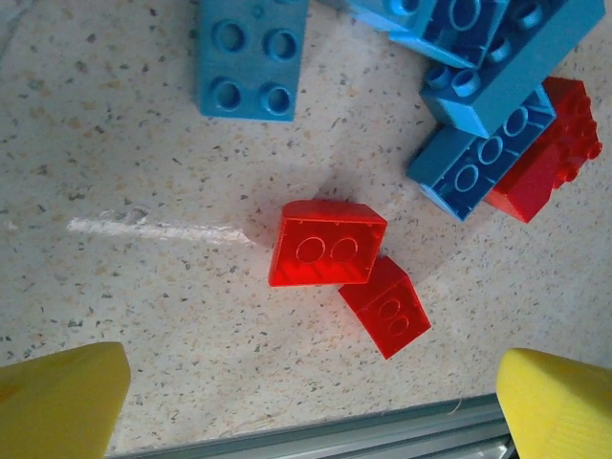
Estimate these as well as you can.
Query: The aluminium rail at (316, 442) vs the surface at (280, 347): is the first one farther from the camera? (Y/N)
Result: Y
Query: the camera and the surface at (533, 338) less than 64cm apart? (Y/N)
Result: Y
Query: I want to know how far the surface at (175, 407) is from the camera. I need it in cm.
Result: That's 19.5cm.
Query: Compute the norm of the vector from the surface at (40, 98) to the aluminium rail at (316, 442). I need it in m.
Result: ~0.258m
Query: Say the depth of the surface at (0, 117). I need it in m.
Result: It's 0.113m away.
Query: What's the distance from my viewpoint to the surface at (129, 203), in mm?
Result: About 139mm.
